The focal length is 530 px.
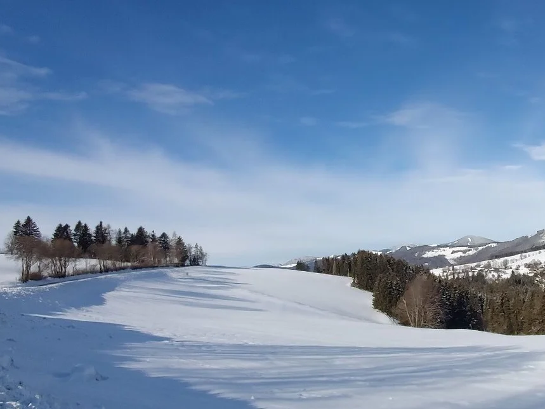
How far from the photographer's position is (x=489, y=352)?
19291 millimetres

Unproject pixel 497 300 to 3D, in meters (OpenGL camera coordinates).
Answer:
(27.34, -11.76, -60.29)

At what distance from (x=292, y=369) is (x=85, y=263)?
251ft

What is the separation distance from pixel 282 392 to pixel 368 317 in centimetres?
5417

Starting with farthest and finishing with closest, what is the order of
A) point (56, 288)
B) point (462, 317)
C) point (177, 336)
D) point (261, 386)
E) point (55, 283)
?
point (462, 317) > point (55, 283) > point (56, 288) > point (177, 336) > point (261, 386)

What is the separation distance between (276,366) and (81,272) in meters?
63.4

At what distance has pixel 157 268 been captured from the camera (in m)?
78.6

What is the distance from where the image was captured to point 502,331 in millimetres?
55306

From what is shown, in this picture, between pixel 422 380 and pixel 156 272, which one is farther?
pixel 156 272

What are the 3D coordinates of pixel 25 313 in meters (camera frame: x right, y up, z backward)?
(-9.62, -4.38, -23.83)

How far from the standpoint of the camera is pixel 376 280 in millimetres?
75599

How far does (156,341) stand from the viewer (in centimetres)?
1862

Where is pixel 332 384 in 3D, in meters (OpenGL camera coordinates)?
(1.38, -4.00, -11.72)

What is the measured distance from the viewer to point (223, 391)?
34.7 feet

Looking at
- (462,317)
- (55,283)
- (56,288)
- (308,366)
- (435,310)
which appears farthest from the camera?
(462,317)

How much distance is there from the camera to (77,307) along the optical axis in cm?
3033

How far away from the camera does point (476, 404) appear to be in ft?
32.0

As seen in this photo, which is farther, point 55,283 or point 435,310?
point 435,310

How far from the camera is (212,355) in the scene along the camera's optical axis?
16.0 meters

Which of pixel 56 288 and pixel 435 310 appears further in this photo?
pixel 435 310

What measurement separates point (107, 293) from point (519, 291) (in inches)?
2244

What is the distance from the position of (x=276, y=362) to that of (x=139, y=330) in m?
8.31

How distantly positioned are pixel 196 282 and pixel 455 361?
52829 mm
